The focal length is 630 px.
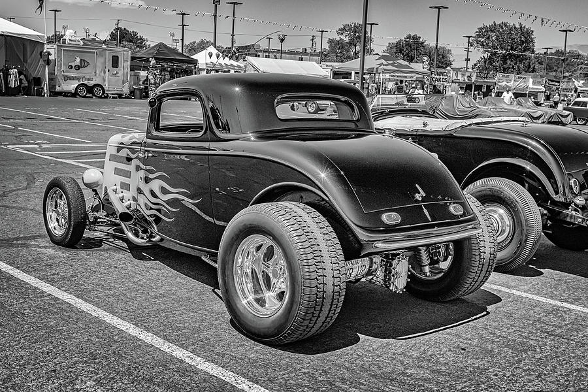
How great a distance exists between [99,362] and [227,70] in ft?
134

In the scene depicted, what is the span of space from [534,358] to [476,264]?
0.81 m

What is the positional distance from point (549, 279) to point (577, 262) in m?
0.84

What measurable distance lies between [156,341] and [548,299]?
315cm

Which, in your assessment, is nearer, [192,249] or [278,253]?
[278,253]

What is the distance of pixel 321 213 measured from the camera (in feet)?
14.0

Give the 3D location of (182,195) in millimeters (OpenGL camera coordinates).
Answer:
(-877, 8, -4945)

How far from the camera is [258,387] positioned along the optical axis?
3324 millimetres

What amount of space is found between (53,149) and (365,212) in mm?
11338

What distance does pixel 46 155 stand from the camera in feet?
41.2

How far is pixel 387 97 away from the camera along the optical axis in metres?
20.5

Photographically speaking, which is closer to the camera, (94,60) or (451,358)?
(451,358)

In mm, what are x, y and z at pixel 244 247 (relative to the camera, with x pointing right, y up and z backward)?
(-318, -331, -4055)

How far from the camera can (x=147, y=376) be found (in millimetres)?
3395

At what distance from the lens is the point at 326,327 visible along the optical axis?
376 centimetres

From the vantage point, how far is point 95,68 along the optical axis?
3741cm

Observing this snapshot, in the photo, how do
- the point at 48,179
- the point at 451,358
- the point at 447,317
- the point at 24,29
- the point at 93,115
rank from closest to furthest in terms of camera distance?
the point at 451,358 < the point at 447,317 < the point at 48,179 < the point at 93,115 < the point at 24,29

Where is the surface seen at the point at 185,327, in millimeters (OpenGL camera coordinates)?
(-715, -865, -4129)

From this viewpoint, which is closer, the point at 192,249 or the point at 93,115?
the point at 192,249

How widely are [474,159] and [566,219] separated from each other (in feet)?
3.59

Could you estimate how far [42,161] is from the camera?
11.7 metres

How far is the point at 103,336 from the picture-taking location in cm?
391

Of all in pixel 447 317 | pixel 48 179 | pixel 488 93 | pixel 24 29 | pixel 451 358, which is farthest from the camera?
pixel 488 93
